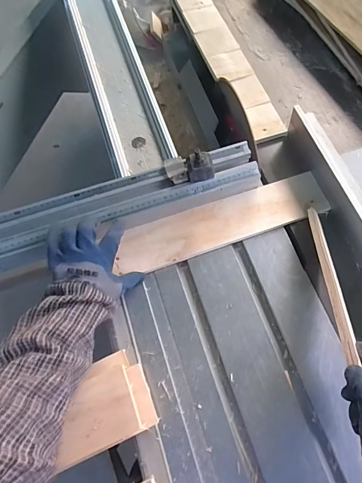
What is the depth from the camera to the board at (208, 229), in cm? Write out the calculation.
Edge pixels: (115, 262), (322, 192)
Real size across the line of sight ≈ 40.7 cm
Apparent size = √((322 − 115)² + (262 − 192)²) = 219 px
Focal length ≈ 330 px
Depth = focal length × real size ÷ apparent size = 330 × 40.7 ÷ 219 = 61.3 cm
